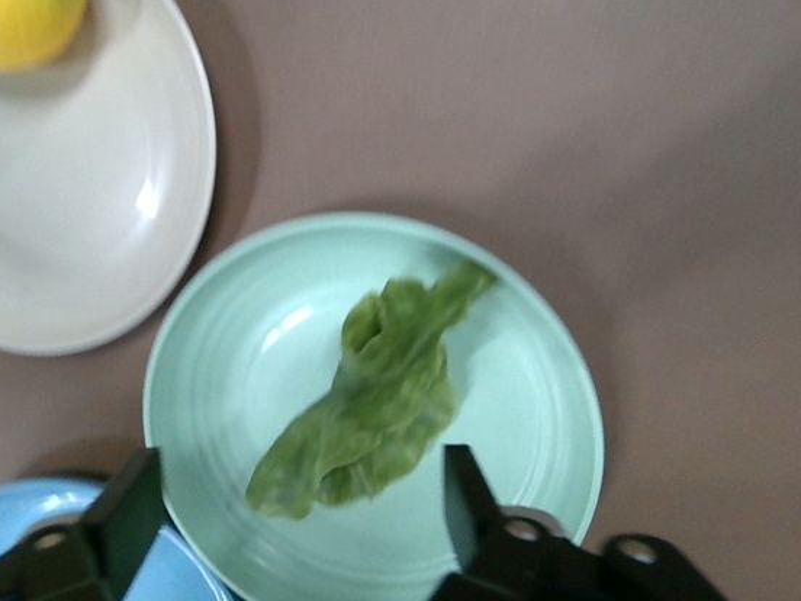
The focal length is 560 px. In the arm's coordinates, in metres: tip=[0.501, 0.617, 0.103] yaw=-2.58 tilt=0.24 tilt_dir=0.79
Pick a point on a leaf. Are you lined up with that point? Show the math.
Leaf: pixel (373, 399)
Spot straight below the gripper: (354, 366)
Gap right in the image ~ 0.008 m
Gap up in the image ~ -0.014 m
Image right, in the arm's axes = (cos(yaw), sin(yaw)) = (cos(-2.58), sin(-2.58)) = (-0.846, -0.533)
Image up, in the arm's axes = (-sin(yaw), cos(yaw)) = (0.533, -0.846)
Move = gap right * image right + gap up * image up = 0.008 * (-0.846, -0.533) + (-0.014) * (0.533, -0.846) = (-0.014, 0.008) m
New position = tip + move = (0.501, 0.617) + (-0.014, 0.008) = (0.487, 0.625) m
Distance to move = sqrt((-0.014)**2 + 0.008**2) = 0.016 m
Lined up (within 0.02 m)? 0.016 < 0.02, so yes
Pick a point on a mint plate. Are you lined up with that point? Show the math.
Mint plate: pixel (540, 385)
Spot straight below the gripper: (354, 366)
Gap right in the image ~ 0.079 m
Gap up in the image ~ -0.014 m
Image right, in the arm's axes = (cos(yaw), sin(yaw)) = (cos(-2.58), sin(-2.58)) = (-0.846, -0.533)
Image up, in the arm's axes = (-sin(yaw), cos(yaw)) = (0.533, -0.846)
Move = gap right * image right + gap up * image up = 0.079 * (-0.846, -0.533) + (-0.014) * (0.533, -0.846) = (-0.074, -0.030) m
New position = tip + move = (0.501, 0.617) + (-0.074, -0.030) = (0.427, 0.587) m
Distance to move = sqrt((-0.074)**2 + (-0.030)**2) = 0.080 m
Lined up (within 0.02 m)? 0.080 >= 0.02, so no
